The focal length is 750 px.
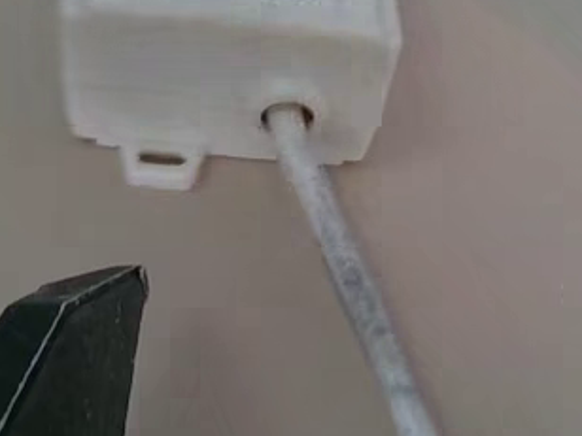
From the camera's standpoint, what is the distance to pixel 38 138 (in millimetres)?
158

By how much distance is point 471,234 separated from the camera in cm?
16.1

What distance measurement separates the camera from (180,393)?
125mm

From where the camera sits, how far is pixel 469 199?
16.8cm

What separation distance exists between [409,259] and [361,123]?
3.0 centimetres

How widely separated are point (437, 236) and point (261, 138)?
4.3cm

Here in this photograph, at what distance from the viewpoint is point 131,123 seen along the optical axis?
154mm

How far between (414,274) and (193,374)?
0.165 ft

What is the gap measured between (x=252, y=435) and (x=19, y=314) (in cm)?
5.8

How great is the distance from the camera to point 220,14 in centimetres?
13.8

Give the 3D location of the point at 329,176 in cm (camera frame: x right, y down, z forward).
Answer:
(0.9, -0.9, 16.5)

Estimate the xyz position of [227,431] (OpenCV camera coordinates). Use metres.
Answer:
(-0.010, 0.035, 0.121)

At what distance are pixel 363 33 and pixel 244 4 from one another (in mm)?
23

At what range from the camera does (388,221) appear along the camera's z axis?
160 millimetres

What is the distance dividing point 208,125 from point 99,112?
0.02 m

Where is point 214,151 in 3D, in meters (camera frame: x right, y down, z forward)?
(-0.016, -0.014, 0.161)

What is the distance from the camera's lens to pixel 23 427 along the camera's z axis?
64mm

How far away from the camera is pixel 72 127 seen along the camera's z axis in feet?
0.51
